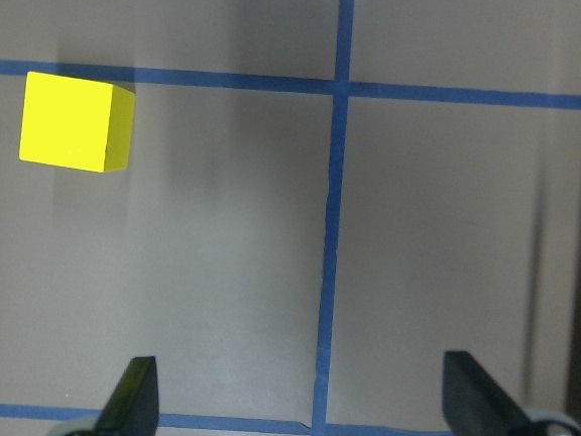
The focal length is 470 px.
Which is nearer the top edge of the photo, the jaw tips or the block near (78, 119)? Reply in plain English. The block near (78, 119) is nearer the top of the photo than the jaw tips.
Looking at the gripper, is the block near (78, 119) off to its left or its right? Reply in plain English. With the gripper as reference, the block near (78, 119) sits to the left.
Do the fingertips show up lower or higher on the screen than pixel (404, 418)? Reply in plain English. In the image, the fingertips appear higher than pixel (404, 418).
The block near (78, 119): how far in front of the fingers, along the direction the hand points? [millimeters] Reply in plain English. The approach depth from the fingertips to the block near (78, 119) is about 116 mm.
